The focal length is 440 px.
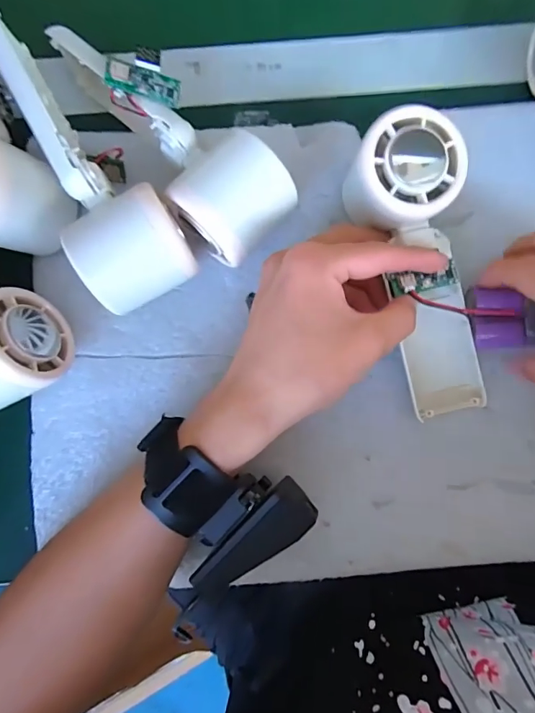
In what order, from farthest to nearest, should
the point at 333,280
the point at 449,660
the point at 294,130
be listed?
the point at 294,130
the point at 449,660
the point at 333,280

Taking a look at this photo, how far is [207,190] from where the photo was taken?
22.4 centimetres

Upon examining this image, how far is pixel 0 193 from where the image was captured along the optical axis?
0.229 m

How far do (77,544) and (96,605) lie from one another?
31 mm

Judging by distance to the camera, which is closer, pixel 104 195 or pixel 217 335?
pixel 104 195

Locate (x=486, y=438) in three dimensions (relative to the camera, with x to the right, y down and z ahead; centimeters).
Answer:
(13.1, 4.9, 25.6)

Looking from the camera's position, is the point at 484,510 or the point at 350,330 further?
the point at 484,510

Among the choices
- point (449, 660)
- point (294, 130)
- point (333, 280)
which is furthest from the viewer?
point (294, 130)

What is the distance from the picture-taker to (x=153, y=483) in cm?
20.7

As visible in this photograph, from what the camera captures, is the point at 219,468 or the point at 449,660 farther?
the point at 449,660

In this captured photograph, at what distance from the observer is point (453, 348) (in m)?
0.255

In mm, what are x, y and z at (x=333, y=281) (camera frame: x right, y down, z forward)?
(32, -36, 207)

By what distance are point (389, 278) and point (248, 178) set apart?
3.71 inches

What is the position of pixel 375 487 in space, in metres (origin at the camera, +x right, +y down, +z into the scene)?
(0.065, 0.078, 0.259)

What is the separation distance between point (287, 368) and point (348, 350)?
0.030m

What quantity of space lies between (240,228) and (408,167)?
3.63 inches

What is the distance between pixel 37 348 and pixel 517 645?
0.316 metres

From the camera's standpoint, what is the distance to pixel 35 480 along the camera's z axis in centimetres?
26.9

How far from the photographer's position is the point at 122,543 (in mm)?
219

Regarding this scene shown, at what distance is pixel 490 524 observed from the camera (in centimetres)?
25.0

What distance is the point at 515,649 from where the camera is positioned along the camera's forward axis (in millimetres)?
222

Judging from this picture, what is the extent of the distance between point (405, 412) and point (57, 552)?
20.3 centimetres

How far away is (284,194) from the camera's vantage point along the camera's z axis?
0.774ft
